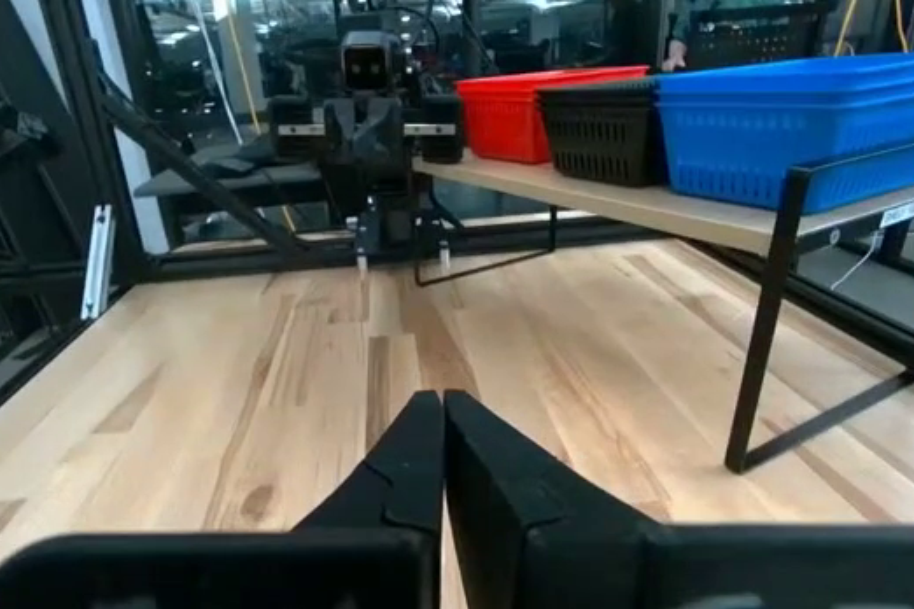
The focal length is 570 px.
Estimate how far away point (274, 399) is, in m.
0.459
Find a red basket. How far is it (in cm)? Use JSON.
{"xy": [506, 133], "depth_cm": 52.4}
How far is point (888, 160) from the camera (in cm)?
29.7
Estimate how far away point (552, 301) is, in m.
0.596
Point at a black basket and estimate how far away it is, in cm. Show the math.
Pixel: (599, 116)
Edges: (598, 85), (608, 182)
Size in the image = √((608 − 598)² + (182 − 85)²) = 98 px
Actual size ≈ 6.6 cm
Depth = focal length × actual size ÷ size in the image = 570 × 6.6 ÷ 98 = 38.4 cm
